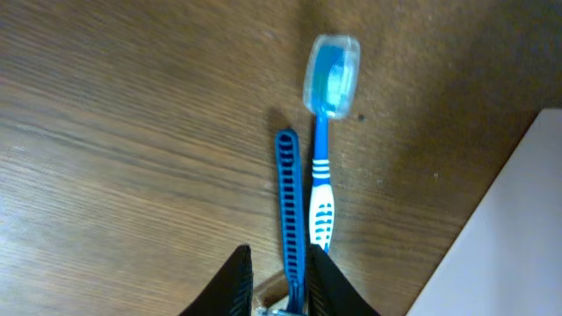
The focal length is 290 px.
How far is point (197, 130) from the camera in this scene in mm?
142

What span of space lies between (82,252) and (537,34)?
0.896 ft

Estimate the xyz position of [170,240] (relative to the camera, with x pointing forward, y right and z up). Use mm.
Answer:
(153, -60, -44)

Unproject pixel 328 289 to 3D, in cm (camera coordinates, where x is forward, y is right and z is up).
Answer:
(6.4, 1.1, -3.0)

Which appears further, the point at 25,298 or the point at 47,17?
the point at 25,298

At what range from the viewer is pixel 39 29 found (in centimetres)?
12.2

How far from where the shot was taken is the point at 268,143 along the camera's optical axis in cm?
14.9

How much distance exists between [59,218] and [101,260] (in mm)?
30

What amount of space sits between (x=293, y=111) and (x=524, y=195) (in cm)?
13.4

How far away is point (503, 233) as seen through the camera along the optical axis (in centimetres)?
15.6

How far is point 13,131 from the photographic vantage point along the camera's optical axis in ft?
0.426

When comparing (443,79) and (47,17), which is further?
(443,79)

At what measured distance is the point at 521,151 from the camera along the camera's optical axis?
166 millimetres

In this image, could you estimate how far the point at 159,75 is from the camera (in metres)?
0.134

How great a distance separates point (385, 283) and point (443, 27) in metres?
0.153

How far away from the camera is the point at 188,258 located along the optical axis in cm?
15.7
